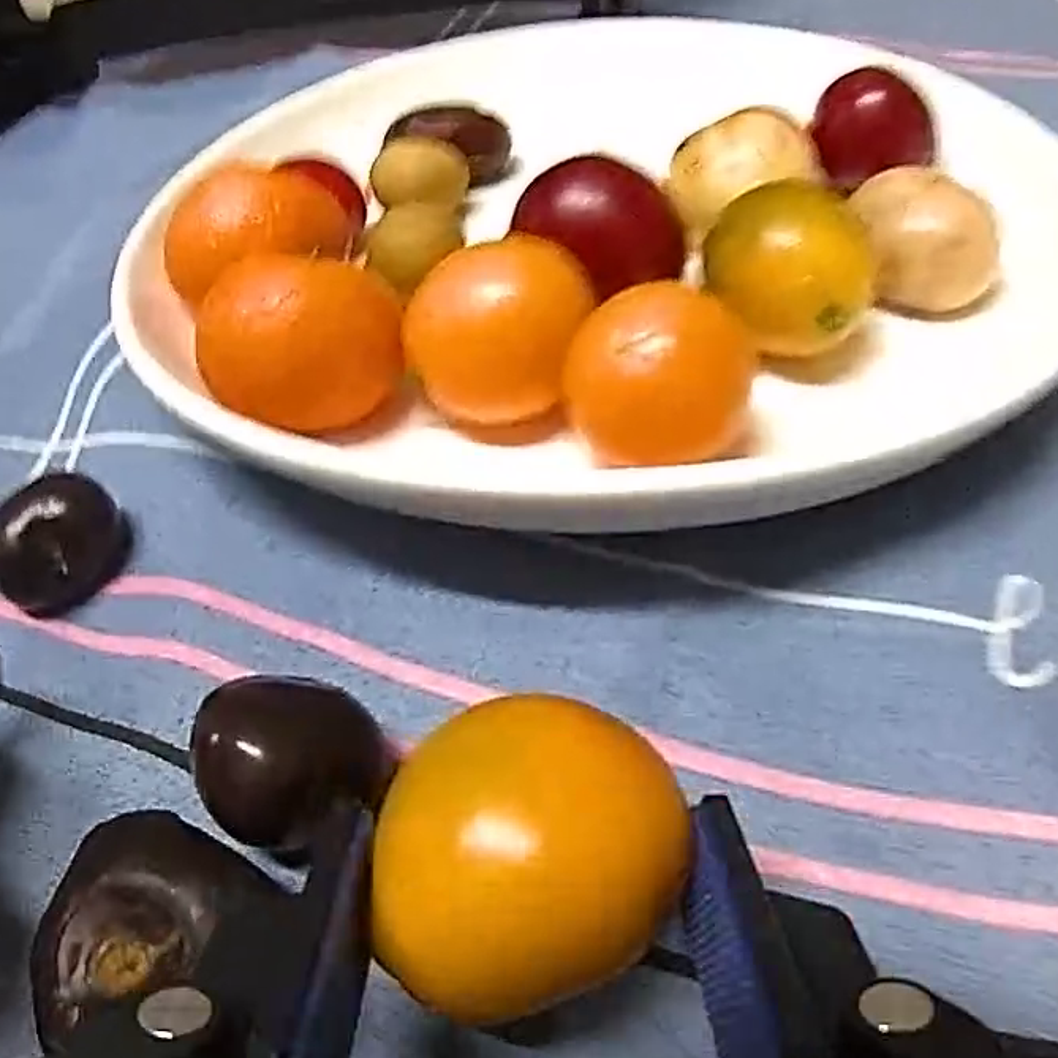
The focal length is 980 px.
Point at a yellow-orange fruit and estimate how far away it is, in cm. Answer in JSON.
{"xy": [529, 862], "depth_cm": 10.3}
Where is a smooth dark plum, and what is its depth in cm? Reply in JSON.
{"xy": [291, 759], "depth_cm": 13.6}
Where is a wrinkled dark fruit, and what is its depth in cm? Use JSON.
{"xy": [133, 925], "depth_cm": 12.0}
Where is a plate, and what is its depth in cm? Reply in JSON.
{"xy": [631, 498], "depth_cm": 14.6}
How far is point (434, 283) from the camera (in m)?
0.19
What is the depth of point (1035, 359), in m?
0.16
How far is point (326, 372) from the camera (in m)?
0.18
